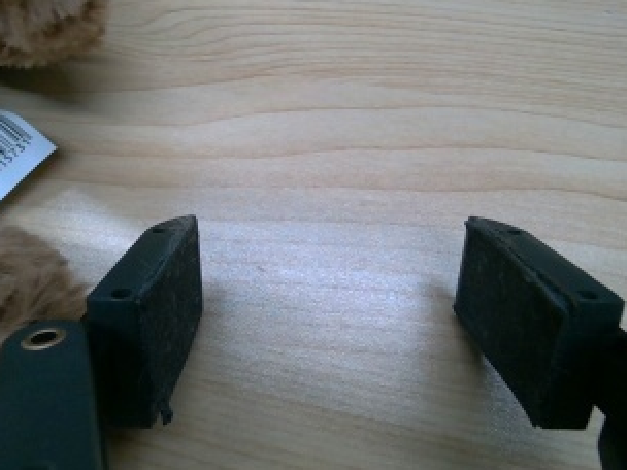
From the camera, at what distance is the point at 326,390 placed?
98 mm

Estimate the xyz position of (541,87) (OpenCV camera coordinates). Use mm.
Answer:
(73, -47, 146)

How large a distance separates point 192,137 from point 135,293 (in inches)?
3.01

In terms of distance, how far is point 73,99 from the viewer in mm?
135

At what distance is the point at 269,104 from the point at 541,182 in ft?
0.27

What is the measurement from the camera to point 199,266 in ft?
0.30

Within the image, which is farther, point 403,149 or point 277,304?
point 403,149

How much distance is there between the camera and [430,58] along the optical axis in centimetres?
15.0

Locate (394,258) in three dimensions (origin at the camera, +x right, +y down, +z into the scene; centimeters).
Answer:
(2.0, 0.6, 11.4)

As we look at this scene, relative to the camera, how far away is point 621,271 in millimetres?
116

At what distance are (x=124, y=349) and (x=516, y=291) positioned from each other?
0.06 meters

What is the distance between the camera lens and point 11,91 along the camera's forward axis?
0.13 meters

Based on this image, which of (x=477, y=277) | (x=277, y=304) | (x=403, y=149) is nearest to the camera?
(x=477, y=277)

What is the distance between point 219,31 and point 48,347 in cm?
12.6

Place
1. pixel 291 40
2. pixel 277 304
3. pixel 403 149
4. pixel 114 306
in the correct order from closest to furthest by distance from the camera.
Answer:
pixel 114 306, pixel 277 304, pixel 403 149, pixel 291 40

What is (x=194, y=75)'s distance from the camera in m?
0.14

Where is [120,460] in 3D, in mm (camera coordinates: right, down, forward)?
(-39, 46, 89)

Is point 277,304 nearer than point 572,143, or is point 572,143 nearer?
point 277,304

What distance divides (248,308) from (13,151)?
2.94 inches

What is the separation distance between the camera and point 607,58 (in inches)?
6.06

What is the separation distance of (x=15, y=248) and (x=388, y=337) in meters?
0.08

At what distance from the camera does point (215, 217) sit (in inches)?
4.62

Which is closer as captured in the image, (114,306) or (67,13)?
(114,306)
